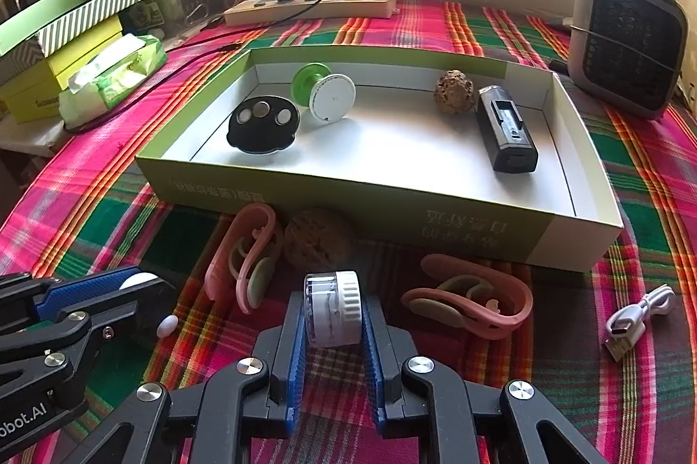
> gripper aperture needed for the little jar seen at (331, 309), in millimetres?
19 mm.
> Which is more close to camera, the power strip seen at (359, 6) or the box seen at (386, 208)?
The box.
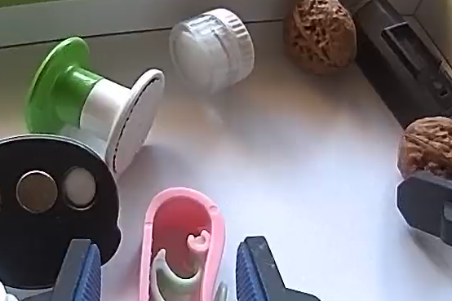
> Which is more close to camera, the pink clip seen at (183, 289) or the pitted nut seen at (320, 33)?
The pink clip.
